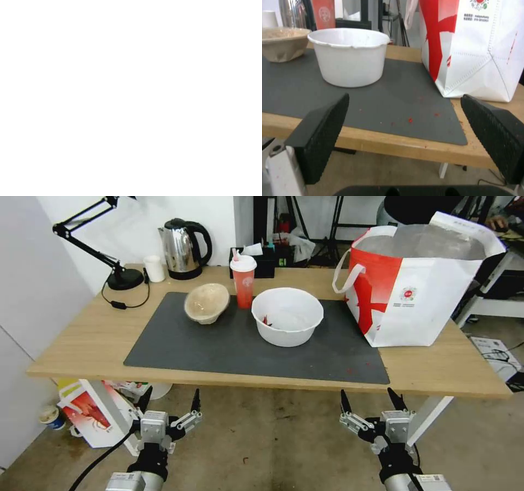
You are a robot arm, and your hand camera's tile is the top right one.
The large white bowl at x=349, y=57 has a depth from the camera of 32.3 cm.
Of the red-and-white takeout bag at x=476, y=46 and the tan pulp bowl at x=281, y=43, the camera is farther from the tan pulp bowl.
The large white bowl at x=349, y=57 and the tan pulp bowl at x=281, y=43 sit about 27.7 cm from each other.
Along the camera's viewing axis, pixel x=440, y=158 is 23.3 cm out.
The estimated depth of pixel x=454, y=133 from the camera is 26.2 cm.
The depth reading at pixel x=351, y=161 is 116.9 cm.
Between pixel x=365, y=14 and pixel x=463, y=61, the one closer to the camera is pixel x=463, y=61.
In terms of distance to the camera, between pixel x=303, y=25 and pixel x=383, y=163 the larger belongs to pixel x=383, y=163.
